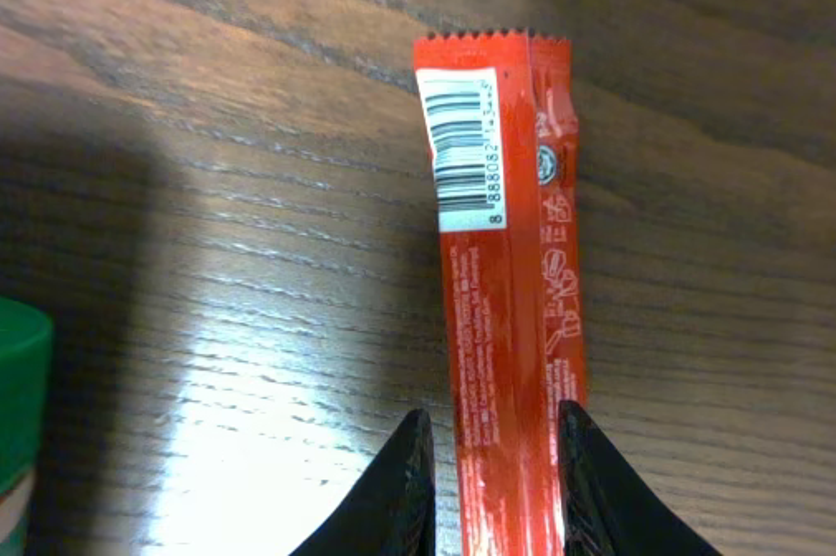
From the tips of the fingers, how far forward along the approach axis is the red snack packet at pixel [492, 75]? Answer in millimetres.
39 mm
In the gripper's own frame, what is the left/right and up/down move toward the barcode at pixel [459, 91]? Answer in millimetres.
left: 5 mm, up: 56 mm
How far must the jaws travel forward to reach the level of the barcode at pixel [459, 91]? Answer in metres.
0.038 m
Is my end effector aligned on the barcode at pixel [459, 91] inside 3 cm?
no
